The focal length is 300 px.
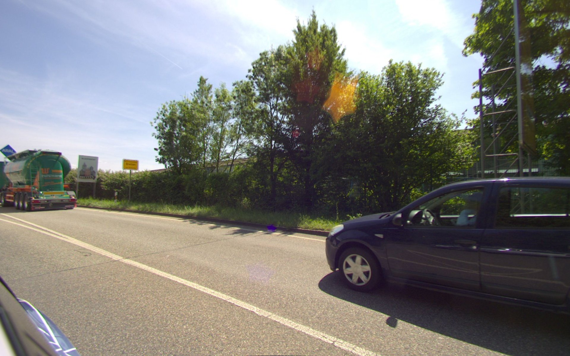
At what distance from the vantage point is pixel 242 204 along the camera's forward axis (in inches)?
658

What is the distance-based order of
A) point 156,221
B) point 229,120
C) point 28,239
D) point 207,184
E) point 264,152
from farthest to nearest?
point 229,120, point 207,184, point 264,152, point 156,221, point 28,239

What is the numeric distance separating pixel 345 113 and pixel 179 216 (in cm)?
852

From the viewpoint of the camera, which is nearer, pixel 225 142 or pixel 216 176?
pixel 216 176

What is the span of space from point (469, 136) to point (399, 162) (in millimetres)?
2517

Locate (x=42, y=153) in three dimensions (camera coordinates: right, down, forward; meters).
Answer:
(-14.23, -1.37, 17.69)

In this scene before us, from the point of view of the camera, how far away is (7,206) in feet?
70.6

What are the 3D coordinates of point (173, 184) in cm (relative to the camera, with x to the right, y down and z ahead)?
(-733, 50, 2035)

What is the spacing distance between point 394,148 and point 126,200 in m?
20.6

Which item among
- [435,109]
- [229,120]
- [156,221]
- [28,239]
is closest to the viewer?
[28,239]

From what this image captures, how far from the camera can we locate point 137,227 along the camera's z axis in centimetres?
1068

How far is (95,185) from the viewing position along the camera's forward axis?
27.1 metres

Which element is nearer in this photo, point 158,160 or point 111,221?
point 111,221

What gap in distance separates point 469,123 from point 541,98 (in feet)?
6.93

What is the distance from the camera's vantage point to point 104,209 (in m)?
19.3

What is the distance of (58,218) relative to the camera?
15050mm

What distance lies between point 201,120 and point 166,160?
6.39m

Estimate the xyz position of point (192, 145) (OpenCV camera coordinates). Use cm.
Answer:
(-609, -210, 2037)

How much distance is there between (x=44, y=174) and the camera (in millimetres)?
17707

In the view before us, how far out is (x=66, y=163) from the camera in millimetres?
18598

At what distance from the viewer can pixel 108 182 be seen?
25.2 meters

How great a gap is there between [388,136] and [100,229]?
1109cm
